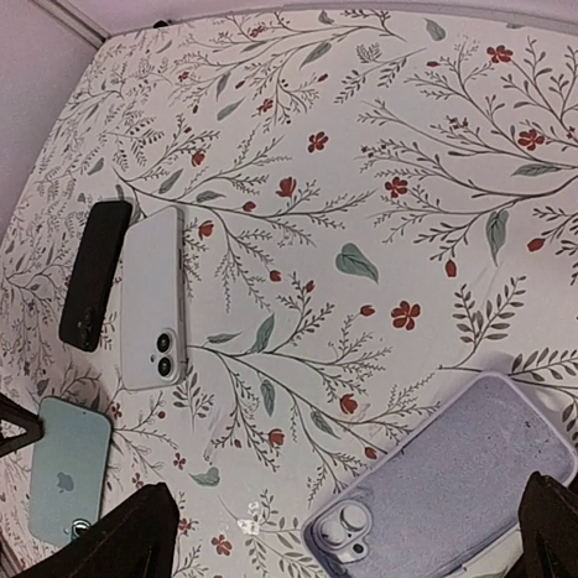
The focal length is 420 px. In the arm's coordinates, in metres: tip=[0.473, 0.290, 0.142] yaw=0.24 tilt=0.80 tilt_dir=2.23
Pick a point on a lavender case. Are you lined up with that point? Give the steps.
Lavender case: at (439, 500)
Going straight down, the gripper lands at: (439, 453)
Gap right in the picture ~ -0.002 m
Gap up in the picture ~ -0.027 m
Picture right, in the arm's axes = (cos(yaw), sin(yaw)) = (cos(0.24), sin(0.24)) = (0.971, 0.238)
Picture up, in the arm's axes = (-sin(yaw), cos(yaw)) = (-0.238, 0.971)
Move = gap right * picture right + gap up * picture up = -0.002 * (0.971, 0.238) + (-0.027) * (-0.238, 0.971) = (0.004, -0.027) m
Target = tip + move = (0.473, 0.290) + (0.004, -0.027) = (0.477, 0.263) m
Distance to move = sqrt(0.004**2 + (-0.027)**2) = 0.027 m
Lined up (within 0.02 m)? 0.027 >= 0.02, so no
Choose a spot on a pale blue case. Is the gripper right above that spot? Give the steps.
Pale blue case: at (71, 457)
Going straight down, the gripper lands at: (439, 453)
Gap right in the picture ~ -0.305 m
Gap up in the picture ~ -0.027 m
Picture right, in the arm's axes = (cos(yaw), sin(yaw)) = (cos(0.24), sin(0.24)) = (0.971, 0.238)
Picture up, in the arm's axes = (-sin(yaw), cos(yaw)) = (-0.238, 0.971)
Move = gap right * picture right + gap up * picture up = -0.305 * (0.971, 0.238) + (-0.027) * (-0.238, 0.971) = (-0.290, -0.099) m
Target = tip + move = (0.473, 0.290) + (-0.290, -0.099) = (0.183, 0.191) m
Distance to move = sqrt((-0.290)**2 + (-0.099)**2) = 0.306 m
Lined up (within 0.02 m)? 0.306 >= 0.02, so no
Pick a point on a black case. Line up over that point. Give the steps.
Black case: at (100, 240)
Going straight down, the gripper lands at: (439, 453)
Gap right in the picture ~ -0.301 m
Gap up in the picture ~ 0.176 m
Picture right, in the arm's axes = (cos(yaw), sin(yaw)) = (cos(0.24), sin(0.24)) = (0.971, 0.238)
Picture up, in the arm's axes = (-sin(yaw), cos(yaw)) = (-0.238, 0.971)
Move = gap right * picture right + gap up * picture up = -0.301 * (0.971, 0.238) + 0.176 * (-0.238, 0.971) = (-0.334, 0.099) m
Target = tip + move = (0.473, 0.290) + (-0.334, 0.099) = (0.139, 0.389) m
Distance to move = sqrt((-0.334)**2 + 0.099**2) = 0.348 m
Already lined up (within 0.02 m)? 0.348 >= 0.02, so no
